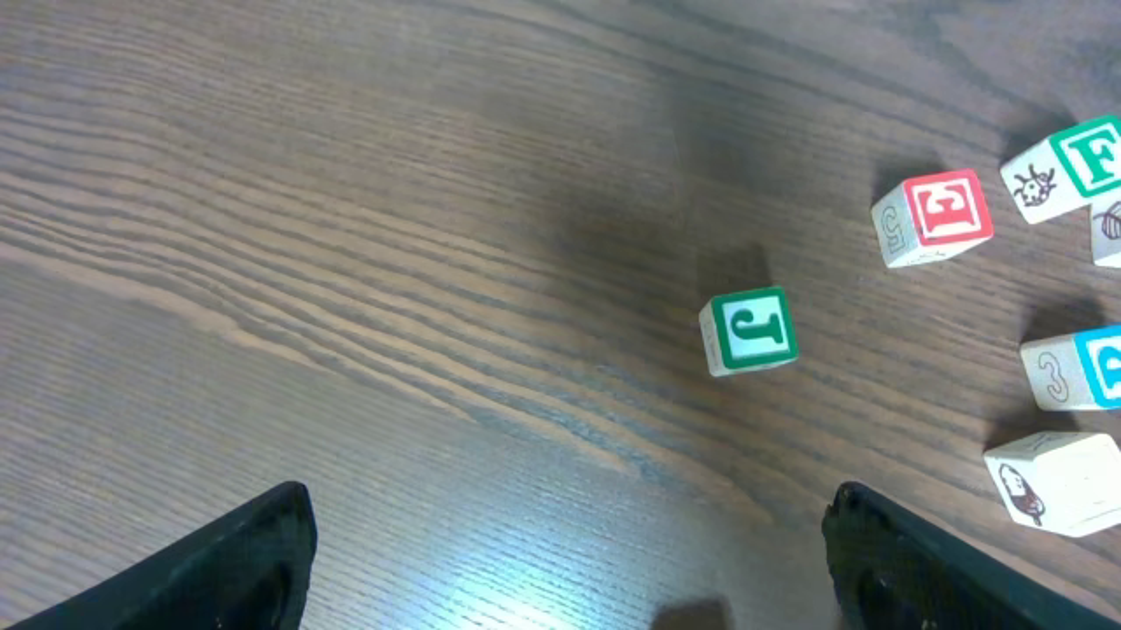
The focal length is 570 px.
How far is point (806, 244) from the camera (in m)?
0.262
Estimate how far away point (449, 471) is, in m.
0.254
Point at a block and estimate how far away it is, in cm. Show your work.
Pixel: (745, 317)
Opposite edges: (740, 293), (755, 370)
Size in the image = sqrt((755 - 740)^2 + (370 - 293)^2) = 78 px
Actual size: about 3.1 cm
Distance = focal length * actual size / size in the image = 570 * 3.1 / 78 = 22.7 cm
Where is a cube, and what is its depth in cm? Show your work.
Pixel: (1060, 177)
Opposite edges: (1056, 133), (1080, 206)
Size in the image = sqrt((1080 - 1056)^2 + (206 - 133)^2) = 77 px
Actual size: about 3.2 cm
Distance = focal length * actual size / size in the image = 570 * 3.2 / 77 = 23.7 cm
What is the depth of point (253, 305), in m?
0.276
